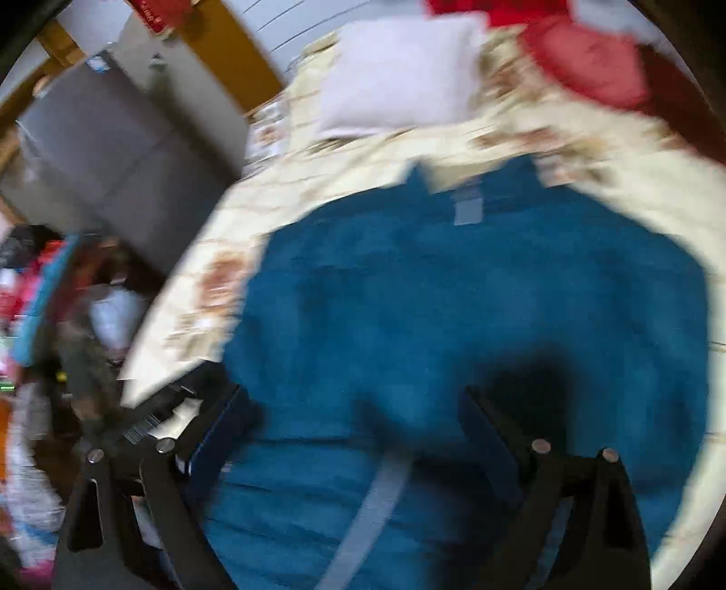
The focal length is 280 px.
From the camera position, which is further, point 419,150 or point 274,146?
point 274,146

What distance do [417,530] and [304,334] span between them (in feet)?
0.679

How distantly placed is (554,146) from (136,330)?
1500 mm

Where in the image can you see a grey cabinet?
[123,150]

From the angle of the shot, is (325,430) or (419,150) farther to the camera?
(419,150)

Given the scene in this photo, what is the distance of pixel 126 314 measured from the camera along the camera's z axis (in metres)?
0.922

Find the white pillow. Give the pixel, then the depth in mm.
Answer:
[399,73], 438 mm

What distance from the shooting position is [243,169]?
1.456 meters

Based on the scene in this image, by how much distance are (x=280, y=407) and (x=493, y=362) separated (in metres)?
0.199

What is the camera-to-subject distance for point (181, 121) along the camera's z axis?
1.120 meters

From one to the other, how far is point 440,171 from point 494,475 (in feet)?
1.248

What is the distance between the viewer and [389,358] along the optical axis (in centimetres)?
23.0

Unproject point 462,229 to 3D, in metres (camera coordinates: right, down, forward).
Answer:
(0.114, -0.081, 0.259)

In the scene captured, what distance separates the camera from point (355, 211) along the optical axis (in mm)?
339

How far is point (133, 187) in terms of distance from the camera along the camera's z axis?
83.6 cm

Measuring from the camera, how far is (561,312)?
0.184 metres

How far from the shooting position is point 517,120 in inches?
16.97

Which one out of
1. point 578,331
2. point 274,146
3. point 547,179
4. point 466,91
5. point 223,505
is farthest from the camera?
point 274,146

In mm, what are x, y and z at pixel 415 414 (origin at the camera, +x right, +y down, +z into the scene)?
(50, 81, 200)
